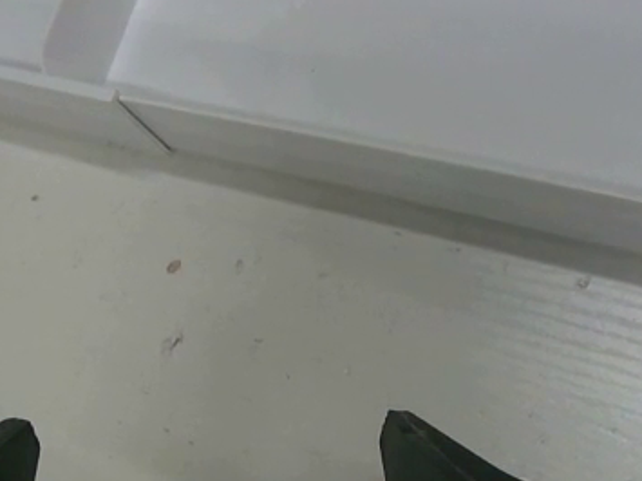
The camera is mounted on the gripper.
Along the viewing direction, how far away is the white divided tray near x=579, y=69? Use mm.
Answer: 208 millimeters
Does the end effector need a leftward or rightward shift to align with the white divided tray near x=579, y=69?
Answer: Right
